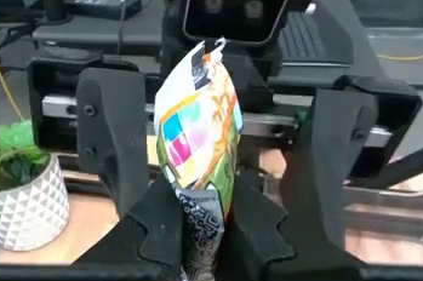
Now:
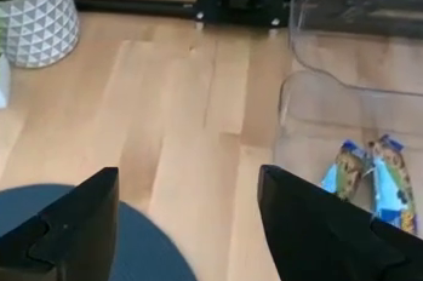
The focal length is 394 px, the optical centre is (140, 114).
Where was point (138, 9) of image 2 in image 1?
hidden
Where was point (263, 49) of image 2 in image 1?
hidden
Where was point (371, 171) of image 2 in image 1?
out of view
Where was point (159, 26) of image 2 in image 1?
hidden
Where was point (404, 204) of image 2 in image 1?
out of view
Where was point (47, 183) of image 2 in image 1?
out of view
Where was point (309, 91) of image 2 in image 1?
out of view
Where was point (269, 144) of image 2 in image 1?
out of view
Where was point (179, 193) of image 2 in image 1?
out of view
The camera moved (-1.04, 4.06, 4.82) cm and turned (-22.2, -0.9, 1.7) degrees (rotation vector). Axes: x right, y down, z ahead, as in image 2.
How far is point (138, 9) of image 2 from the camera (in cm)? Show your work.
In image 1: hidden, so can't triangulate
Estimated depth ≈ 61.5 cm
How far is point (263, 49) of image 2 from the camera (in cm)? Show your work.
In image 1: hidden, so can't triangulate
Estimated depth ≈ 55.8 cm
